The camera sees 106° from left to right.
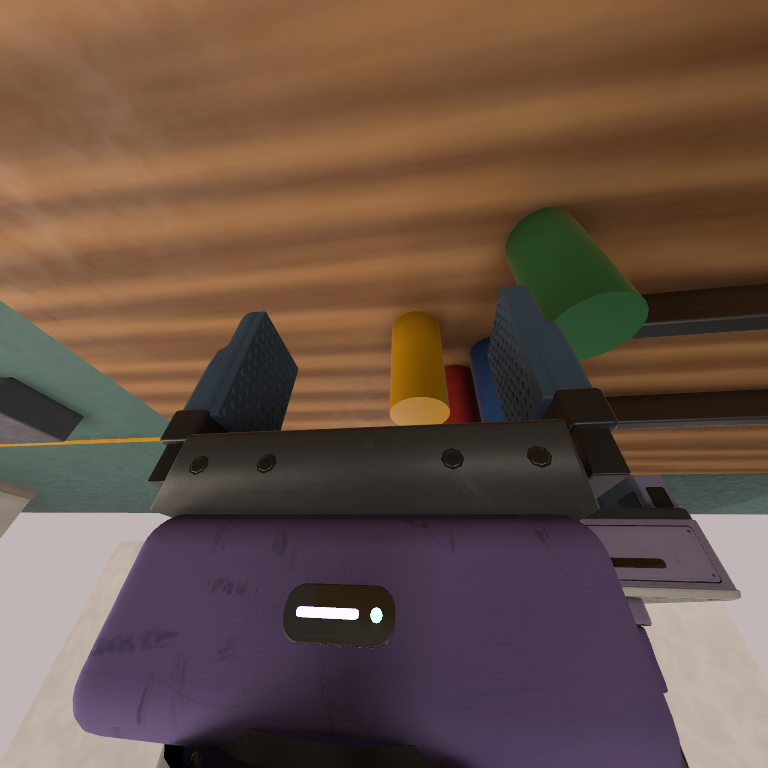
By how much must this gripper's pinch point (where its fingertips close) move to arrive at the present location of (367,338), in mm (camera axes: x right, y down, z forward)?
(-17, -25, 172)

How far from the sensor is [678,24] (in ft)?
0.45

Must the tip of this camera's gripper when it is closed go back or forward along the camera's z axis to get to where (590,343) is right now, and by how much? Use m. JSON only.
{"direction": "forward", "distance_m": 0.033}

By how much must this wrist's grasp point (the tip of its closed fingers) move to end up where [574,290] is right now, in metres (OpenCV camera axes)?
(0.098, -0.025, 0.018)

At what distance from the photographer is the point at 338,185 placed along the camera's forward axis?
0.632 feet

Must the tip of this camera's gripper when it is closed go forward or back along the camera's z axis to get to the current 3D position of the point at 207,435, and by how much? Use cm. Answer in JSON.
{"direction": "back", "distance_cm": 5.4}

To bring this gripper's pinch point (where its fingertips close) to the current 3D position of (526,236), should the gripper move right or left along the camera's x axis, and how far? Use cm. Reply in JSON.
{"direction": "right", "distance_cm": 9.7}

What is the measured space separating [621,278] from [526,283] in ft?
0.16

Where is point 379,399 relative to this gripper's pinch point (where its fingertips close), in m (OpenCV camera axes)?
(-0.006, 0.044, 0.259)

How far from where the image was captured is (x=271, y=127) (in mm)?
170

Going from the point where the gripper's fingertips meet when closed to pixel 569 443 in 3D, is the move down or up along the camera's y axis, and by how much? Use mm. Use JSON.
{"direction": "down", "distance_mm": 35}

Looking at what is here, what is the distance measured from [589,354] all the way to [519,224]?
10.6cm

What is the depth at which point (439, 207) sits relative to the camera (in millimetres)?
201

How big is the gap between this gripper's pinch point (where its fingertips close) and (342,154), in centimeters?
13.4

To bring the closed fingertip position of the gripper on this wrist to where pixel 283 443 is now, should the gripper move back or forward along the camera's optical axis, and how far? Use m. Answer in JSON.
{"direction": "back", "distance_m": 0.059}

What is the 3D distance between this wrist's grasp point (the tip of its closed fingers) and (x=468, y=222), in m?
0.14

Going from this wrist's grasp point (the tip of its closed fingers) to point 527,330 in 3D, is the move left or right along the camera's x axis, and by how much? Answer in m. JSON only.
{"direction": "right", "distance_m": 0.046}

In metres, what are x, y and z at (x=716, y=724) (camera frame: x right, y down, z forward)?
(4.480, 4.588, 3.852)

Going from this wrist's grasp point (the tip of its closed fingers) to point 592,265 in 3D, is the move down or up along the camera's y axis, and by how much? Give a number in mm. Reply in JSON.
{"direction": "up", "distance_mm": 40}

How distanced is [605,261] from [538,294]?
0.04 meters
